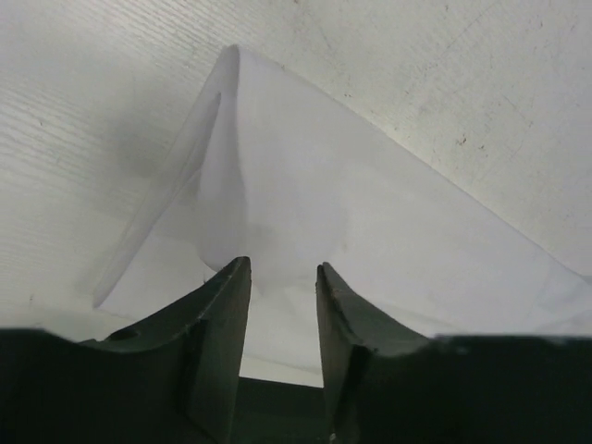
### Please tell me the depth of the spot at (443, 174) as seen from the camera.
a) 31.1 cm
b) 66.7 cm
a

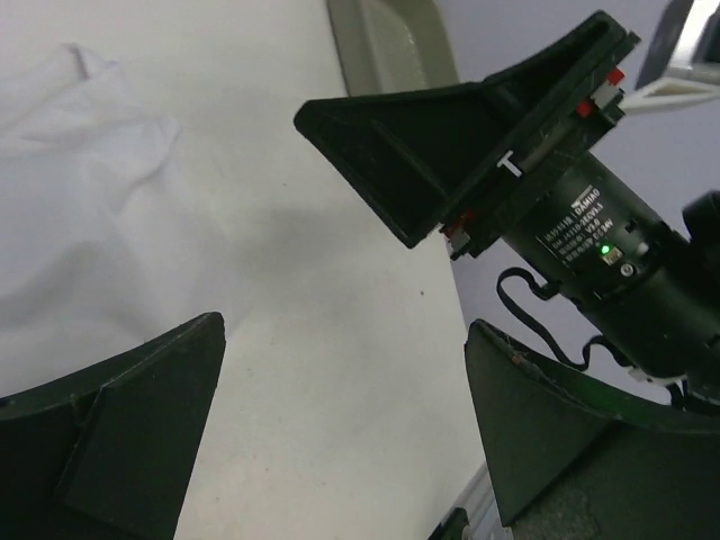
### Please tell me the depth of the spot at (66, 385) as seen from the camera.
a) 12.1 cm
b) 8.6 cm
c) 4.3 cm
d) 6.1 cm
b

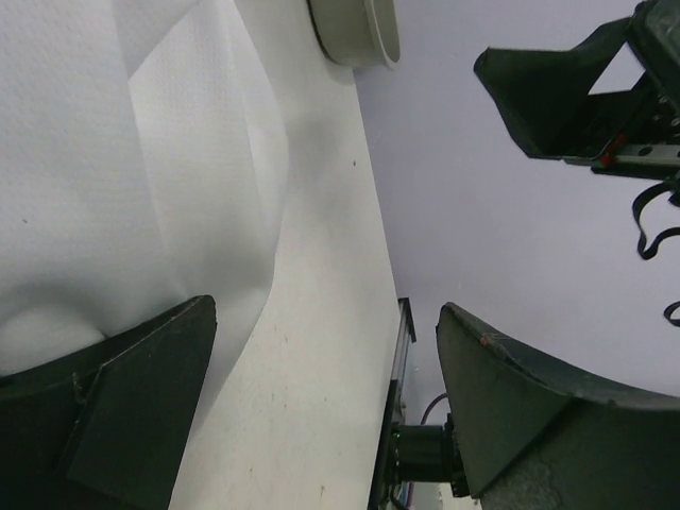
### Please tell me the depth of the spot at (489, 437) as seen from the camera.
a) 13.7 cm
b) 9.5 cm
b

